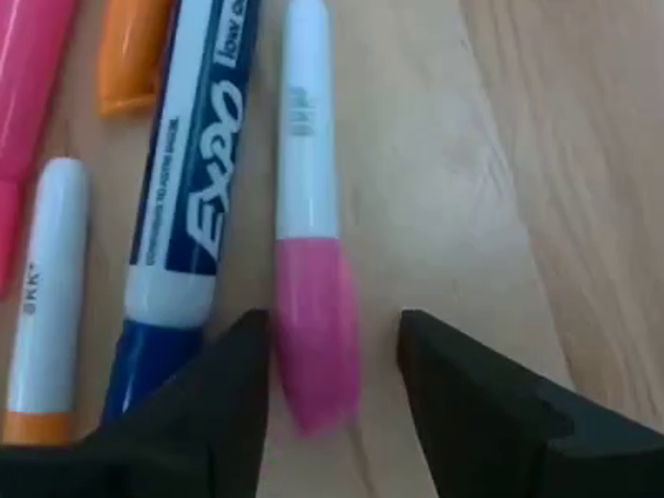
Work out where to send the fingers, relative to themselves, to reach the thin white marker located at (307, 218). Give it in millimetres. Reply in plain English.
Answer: To get to the thin white marker located at (307, 218): 6 mm left, 23 mm up and 0 mm forward.
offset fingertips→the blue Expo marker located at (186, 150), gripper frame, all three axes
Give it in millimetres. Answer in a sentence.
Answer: 28 mm left, 36 mm up and 1 mm forward to get there.
